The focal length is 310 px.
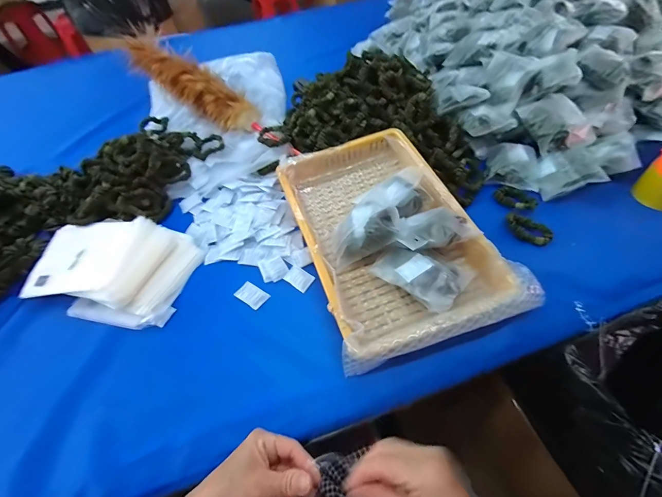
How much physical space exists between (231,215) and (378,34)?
2.776 feet

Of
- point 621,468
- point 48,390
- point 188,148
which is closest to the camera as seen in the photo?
point 621,468

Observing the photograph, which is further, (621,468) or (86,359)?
(86,359)

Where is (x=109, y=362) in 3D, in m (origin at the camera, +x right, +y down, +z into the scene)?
(-0.331, 0.170, 0.461)

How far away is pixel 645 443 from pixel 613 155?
490 millimetres

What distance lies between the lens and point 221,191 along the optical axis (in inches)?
25.88

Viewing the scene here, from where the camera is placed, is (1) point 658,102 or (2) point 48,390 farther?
(1) point 658,102

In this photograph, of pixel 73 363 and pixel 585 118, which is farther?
pixel 585 118

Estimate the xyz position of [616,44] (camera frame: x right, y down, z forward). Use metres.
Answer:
(0.607, -0.434, 0.656)

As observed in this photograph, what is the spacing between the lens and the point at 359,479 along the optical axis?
0.861 ft

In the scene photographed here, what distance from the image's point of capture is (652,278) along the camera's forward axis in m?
0.480

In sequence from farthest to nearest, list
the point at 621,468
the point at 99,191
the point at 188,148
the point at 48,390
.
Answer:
the point at 188,148 → the point at 99,191 → the point at 48,390 → the point at 621,468

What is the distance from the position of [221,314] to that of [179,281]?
0.106 meters

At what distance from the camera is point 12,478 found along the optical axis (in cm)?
38.0

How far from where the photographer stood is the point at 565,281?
501 mm

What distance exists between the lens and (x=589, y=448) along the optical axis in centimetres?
40.5

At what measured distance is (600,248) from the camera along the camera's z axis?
20.90 inches

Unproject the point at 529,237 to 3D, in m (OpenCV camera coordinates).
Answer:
(0.343, -0.018, 0.533)

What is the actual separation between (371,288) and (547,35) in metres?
0.703

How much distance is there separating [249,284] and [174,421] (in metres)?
0.211

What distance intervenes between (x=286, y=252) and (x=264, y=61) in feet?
2.345

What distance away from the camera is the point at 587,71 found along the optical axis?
2.020 feet

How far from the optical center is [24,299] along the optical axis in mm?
526
